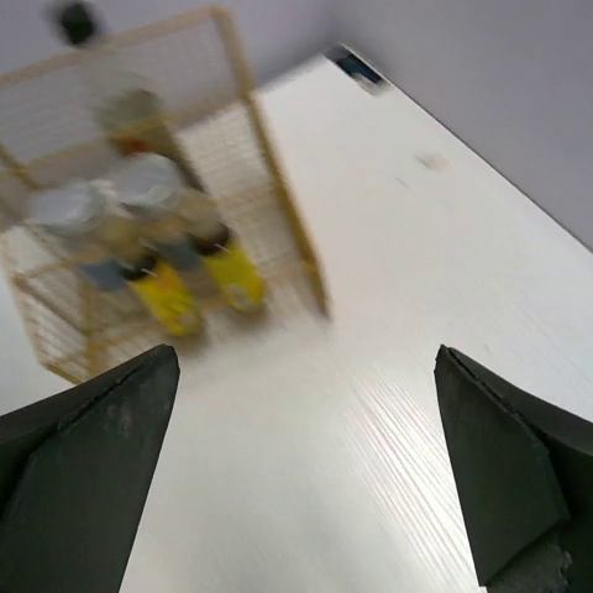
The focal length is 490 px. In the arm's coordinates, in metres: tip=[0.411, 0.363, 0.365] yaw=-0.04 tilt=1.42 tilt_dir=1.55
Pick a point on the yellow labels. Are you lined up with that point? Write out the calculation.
Yellow labels: at (169, 302)
Where the gripper would land if lowered straight down: (359, 511)
Gap right in the picture ≈ -0.171 m
Gap up in the picture ≈ 0.172 m
Picture right, in the arm's axes = (cos(yaw), sin(yaw)) = (cos(-0.04), sin(-0.04)) = (0.999, -0.040)
Picture up, in the arm's axes = (-sin(yaw), cos(yaw)) = (0.040, 0.999)
Move = gap right * picture right + gap up * picture up = -0.171 * (0.999, -0.040) + 0.172 * (0.040, 0.999) = (-0.164, 0.179) m
Goal = tip + move = (0.411, 0.363) + (-0.164, 0.179) = (0.247, 0.542) m
Length of the move = sqrt((-0.164)^2 + 0.179^2) = 0.243 m
Lined up (within 0.02 m)? 0.243 >= 0.02, so no
